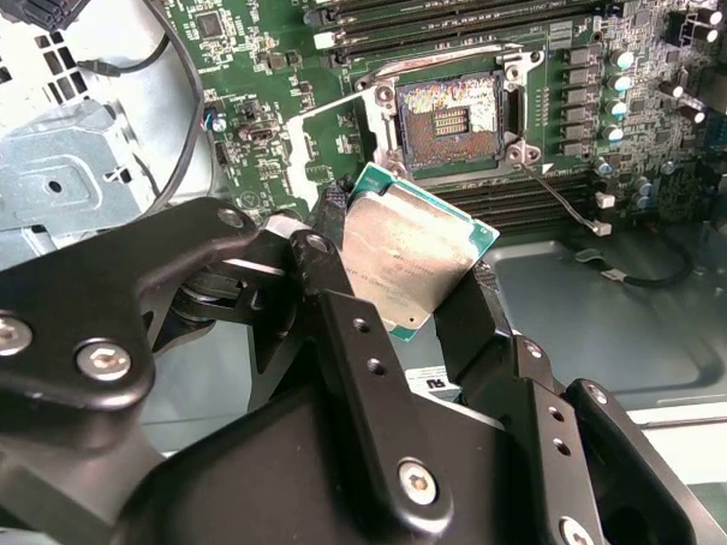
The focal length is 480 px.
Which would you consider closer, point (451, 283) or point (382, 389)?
point (382, 389)

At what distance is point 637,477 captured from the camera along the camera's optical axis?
92 millimetres

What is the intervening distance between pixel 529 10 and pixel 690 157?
0.137 m

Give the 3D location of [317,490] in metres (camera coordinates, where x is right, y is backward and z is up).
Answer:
(-0.006, -0.064, -0.030)

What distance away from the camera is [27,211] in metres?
0.226

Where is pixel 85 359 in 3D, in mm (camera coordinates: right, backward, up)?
(-37, -64, -12)

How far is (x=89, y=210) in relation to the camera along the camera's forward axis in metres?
0.224

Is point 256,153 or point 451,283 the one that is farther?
point 256,153

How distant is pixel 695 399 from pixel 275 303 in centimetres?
19.8

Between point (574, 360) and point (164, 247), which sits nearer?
point (164, 247)

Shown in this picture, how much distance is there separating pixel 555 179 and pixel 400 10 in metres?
0.136

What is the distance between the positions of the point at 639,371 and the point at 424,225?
0.514 ft

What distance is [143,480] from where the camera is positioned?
0.060 meters

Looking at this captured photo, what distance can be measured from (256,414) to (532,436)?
49 mm

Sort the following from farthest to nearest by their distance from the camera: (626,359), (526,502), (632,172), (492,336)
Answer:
(632,172)
(626,359)
(492,336)
(526,502)

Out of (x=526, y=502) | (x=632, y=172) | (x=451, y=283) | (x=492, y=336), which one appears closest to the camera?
(x=526, y=502)

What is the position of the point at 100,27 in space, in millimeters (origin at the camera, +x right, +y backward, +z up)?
(-145, -261, 135)

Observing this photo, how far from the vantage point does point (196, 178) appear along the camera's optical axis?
31.8cm

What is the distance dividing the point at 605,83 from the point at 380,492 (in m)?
0.274

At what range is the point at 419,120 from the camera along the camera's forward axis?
0.273m

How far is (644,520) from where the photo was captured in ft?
0.286

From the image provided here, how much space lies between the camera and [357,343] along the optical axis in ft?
0.275

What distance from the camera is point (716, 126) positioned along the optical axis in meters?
0.269
